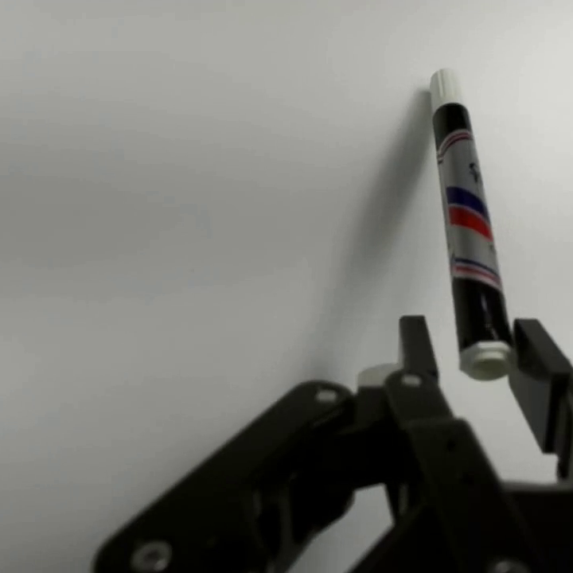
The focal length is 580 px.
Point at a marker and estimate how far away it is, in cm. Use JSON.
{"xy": [484, 351], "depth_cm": 15.5}
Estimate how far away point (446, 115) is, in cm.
22.3
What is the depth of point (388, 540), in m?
0.09
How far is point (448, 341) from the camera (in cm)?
24.0
